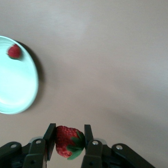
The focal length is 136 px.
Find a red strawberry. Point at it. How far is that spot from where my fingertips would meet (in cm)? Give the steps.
Where the fingertips would meet: at (69, 136), depth ≈ 16.4 cm
Red strawberry: at (65, 141), depth ≈ 13.1 cm
Forward = object depth - fingertip depth = 13.1 - 16.4 = -3.3 cm
Right of the fingertips ≈ -0.2 cm
Down from the fingertips ≈ -0.8 cm
Distance = √(forward² + right² + down²) = √((-3.3)² + (-0.2)² + (-0.8)²) = 3.4 cm
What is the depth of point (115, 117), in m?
0.33
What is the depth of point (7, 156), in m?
0.10
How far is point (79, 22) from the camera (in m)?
0.29
